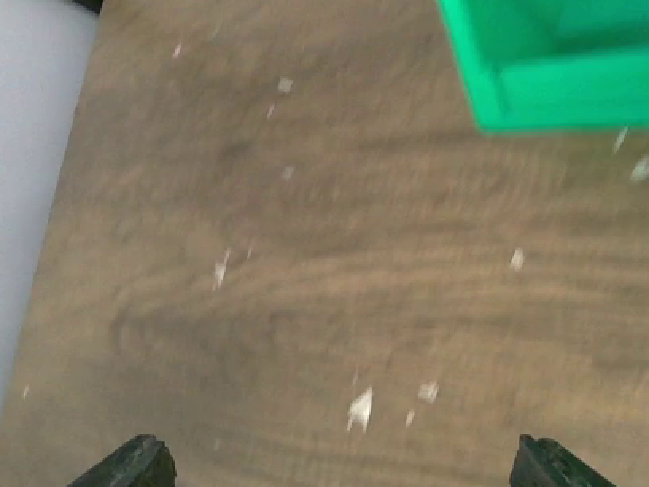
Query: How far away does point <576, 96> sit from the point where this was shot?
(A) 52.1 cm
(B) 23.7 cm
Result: (B) 23.7 cm
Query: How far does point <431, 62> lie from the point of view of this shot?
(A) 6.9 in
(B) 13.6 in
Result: (B) 13.6 in
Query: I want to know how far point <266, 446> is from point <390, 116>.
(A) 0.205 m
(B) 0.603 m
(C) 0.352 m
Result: (A) 0.205 m
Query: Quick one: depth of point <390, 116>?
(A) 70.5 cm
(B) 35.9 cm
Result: (B) 35.9 cm
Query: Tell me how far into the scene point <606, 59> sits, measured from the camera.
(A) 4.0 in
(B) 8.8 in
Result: (B) 8.8 in
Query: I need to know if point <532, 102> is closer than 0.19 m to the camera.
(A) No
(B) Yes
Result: (A) No
